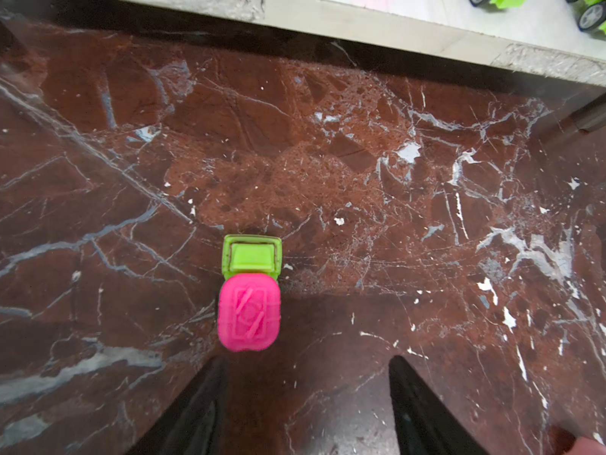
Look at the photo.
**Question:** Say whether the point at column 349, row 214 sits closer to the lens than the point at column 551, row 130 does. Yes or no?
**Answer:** yes

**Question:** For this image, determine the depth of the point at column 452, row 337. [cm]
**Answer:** The scene depth at the point at column 452, row 337 is 15.3 centimeters.

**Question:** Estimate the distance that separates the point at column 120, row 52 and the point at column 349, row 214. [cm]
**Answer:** In the real scene, the point at column 120, row 52 and the point at column 349, row 214 are separated by 17.2 centimeters, point to point.

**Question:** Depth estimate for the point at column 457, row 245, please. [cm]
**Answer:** Looking through the camera, the point at column 457, row 245 is about 17.2 centimeters away.

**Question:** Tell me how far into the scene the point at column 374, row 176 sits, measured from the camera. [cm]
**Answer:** Along the camera's viewing axis, the point at column 374, row 176 is 17.4 centimeters out.

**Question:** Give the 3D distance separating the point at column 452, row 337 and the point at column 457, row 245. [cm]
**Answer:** The distance from the point at column 452, row 337 to the point at column 457, row 245 is 5.7 centimeters.

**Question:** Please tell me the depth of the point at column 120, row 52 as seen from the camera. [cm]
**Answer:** Measured from the camera, the point at column 120, row 52 is 16.3 centimeters away.

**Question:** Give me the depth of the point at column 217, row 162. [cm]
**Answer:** The image puts the point at column 217, row 162 at a depth of 15.6 centimeters.

